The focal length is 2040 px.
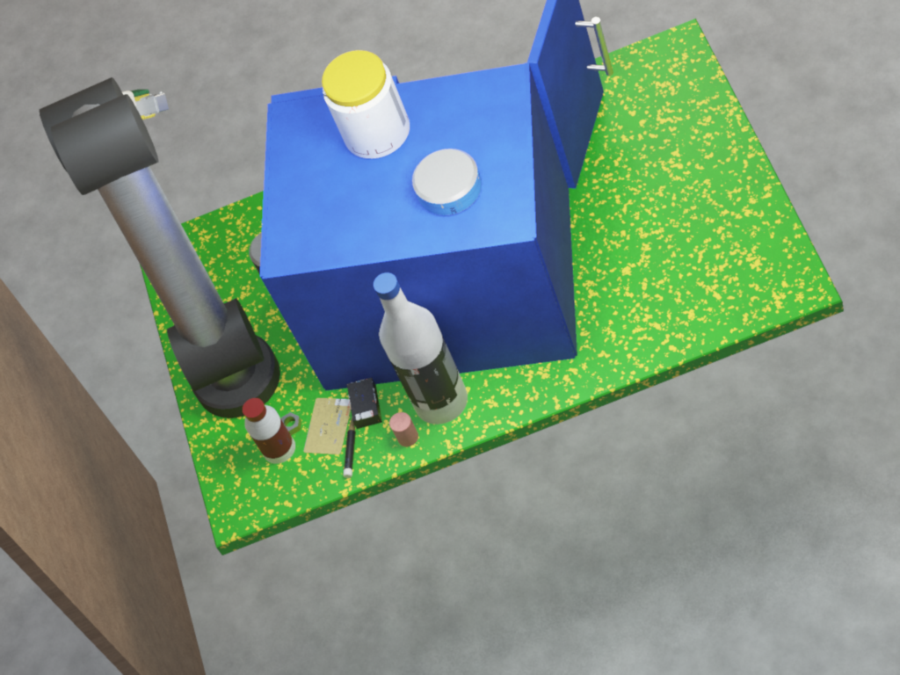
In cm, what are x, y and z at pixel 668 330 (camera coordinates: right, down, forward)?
(29.7, -1.0, 277.6)

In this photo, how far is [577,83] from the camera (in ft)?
9.445

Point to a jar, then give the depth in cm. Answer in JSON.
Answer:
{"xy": [365, 104], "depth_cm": 257.8}

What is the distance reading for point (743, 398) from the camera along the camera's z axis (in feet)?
11.281

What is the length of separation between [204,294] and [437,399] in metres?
0.341

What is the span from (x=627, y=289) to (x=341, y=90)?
517 millimetres

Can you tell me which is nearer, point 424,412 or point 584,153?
point 424,412

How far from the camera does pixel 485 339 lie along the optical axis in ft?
8.998

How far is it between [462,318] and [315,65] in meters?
1.471

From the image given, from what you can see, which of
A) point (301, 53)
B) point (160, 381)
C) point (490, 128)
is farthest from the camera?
point (301, 53)

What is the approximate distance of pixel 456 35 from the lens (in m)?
4.001

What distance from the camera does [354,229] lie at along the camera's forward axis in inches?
103.04

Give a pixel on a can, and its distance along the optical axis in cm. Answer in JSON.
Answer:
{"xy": [446, 182], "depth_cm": 257.8}

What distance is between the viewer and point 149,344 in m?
3.784

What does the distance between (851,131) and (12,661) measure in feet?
5.734

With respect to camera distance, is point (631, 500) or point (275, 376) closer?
point (275, 376)

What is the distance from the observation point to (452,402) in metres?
2.751

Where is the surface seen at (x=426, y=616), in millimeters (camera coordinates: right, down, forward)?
(-38, 460, 3364)

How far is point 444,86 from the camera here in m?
2.706
